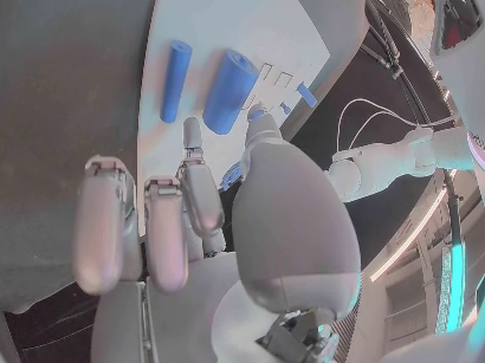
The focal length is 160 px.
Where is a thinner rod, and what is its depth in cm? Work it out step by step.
Position in the image: (176, 79)
Edge pixels: (168, 122), (182, 42)
Span in pixels = √((182 - 168)² + (122 - 42)²) = 81 px
Physical span ≈ 5.0 cm
Depth = focal length · physical span / span in pixels = 160 · 5.0 / 81 = 9.9 cm
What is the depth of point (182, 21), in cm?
8.5
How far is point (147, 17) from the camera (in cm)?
7.2
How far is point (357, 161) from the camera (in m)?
0.34
